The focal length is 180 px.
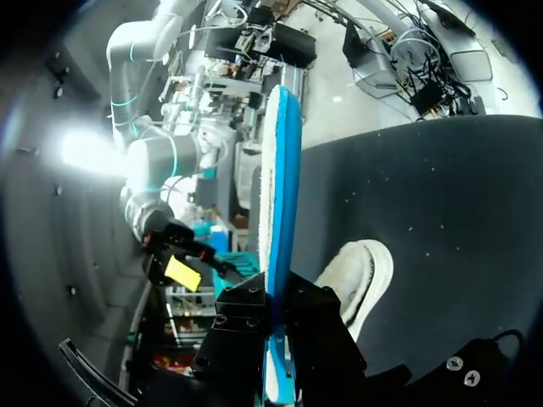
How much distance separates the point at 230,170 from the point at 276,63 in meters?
1.448

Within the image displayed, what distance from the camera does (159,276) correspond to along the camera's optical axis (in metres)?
0.230

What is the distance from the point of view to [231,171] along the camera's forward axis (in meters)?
1.287

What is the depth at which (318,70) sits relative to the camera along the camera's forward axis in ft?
4.723

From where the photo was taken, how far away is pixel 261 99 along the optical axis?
6.644 ft

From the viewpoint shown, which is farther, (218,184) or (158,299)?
(158,299)

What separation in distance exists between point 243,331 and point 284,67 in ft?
7.051

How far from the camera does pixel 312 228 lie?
365 mm

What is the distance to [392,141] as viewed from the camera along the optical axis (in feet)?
0.645

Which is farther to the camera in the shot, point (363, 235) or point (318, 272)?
point (318, 272)

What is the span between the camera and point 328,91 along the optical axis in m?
1.337

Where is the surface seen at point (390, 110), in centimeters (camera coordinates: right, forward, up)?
(63.8, 74.4, 54.7)

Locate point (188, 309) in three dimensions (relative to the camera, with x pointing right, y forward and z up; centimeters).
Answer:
(-218.6, 356.2, -252.9)

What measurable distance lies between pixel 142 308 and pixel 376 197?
5.218 meters

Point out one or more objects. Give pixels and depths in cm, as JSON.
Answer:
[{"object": "blue underside", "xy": [284, 194], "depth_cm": 7.0}]

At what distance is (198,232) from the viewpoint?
183.4 cm

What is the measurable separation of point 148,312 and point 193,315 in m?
1.291

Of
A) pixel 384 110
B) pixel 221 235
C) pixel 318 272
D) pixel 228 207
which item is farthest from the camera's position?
pixel 221 235
